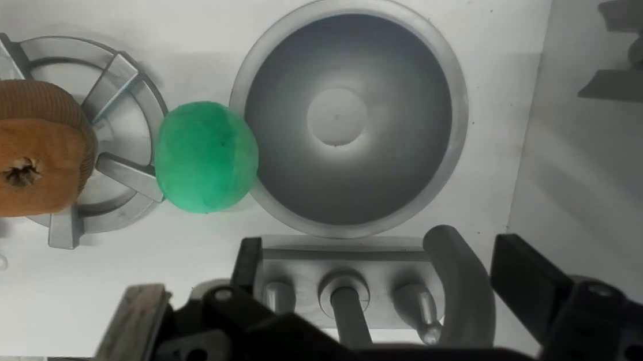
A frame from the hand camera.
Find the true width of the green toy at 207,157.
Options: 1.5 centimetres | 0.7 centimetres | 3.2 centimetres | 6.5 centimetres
6.5 centimetres
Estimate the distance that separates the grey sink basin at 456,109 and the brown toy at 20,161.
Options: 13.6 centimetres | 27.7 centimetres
27.7 centimetres
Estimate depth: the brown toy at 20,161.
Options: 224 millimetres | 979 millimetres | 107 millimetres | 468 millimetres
224 millimetres
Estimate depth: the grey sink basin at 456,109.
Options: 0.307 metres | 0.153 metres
0.307 metres
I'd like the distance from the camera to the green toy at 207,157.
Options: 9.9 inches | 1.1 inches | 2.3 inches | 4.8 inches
9.9 inches
